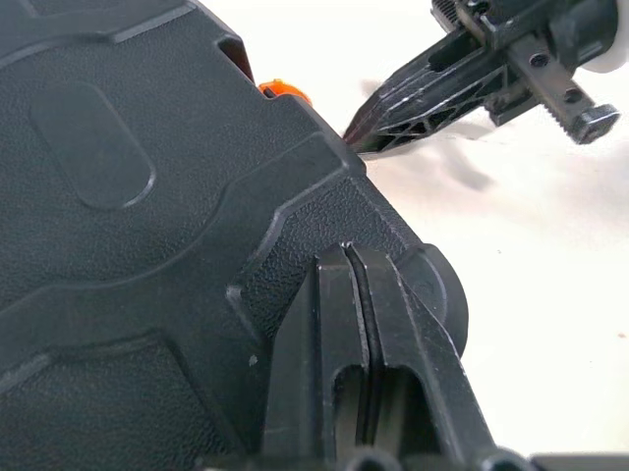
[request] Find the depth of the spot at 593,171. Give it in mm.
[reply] 189 millimeters
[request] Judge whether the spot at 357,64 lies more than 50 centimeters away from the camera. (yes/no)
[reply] no
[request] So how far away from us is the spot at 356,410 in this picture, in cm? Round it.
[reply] 6 centimeters
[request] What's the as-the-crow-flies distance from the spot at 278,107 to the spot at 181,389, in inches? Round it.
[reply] 4 inches
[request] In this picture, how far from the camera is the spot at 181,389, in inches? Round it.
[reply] 3 inches
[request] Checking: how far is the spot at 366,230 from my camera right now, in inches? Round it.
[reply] 4 inches
